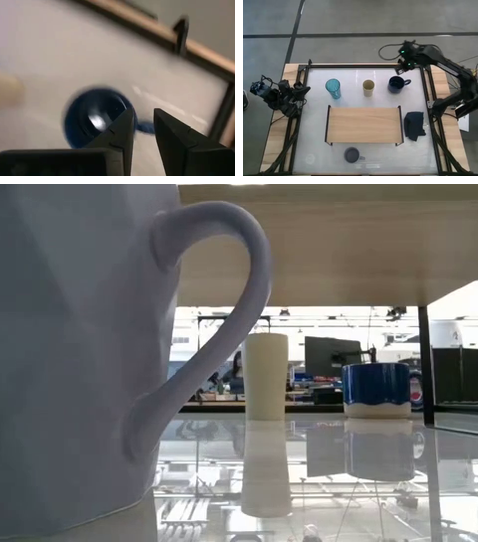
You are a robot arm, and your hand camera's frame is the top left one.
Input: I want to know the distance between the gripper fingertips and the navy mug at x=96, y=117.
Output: Distance is 6.7 in.
